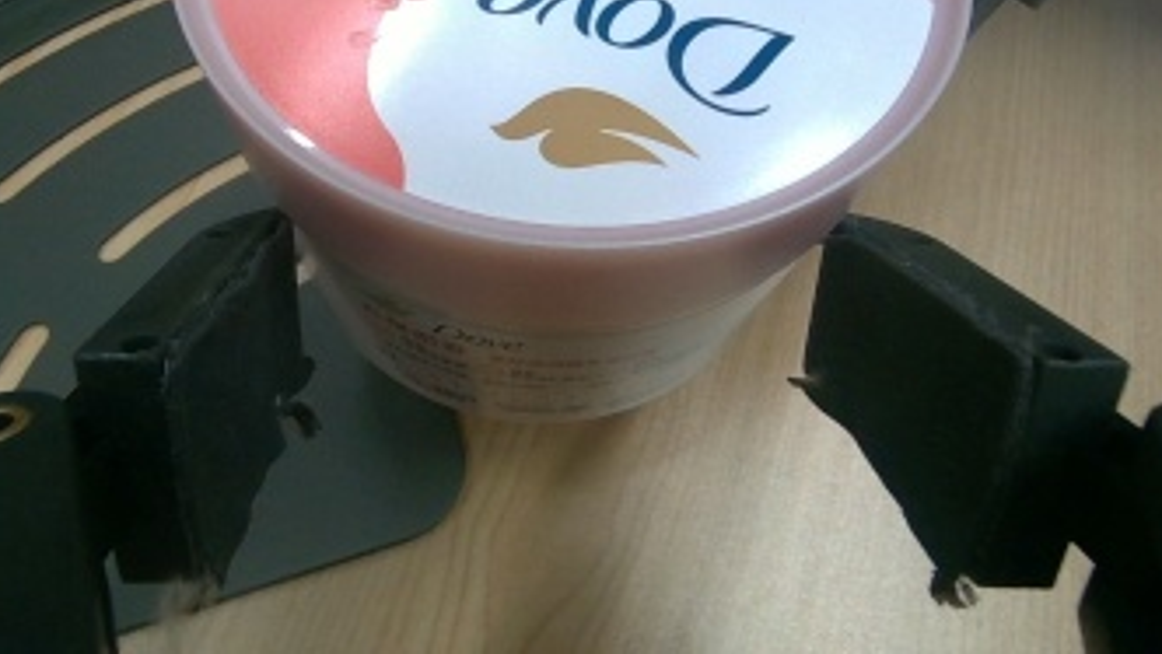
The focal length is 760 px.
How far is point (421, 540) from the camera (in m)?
0.157
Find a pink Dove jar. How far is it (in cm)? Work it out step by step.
Location: (575, 36)
Edges: (232, 117), (922, 117)
Apparent size = 922 - 232 = 690 px
True size: about 6.5 cm
Distance = focal length * true size / apparent size = 760 * 6.5 / 690 = 7.2 cm
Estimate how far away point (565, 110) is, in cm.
7.0
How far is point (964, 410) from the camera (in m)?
0.069
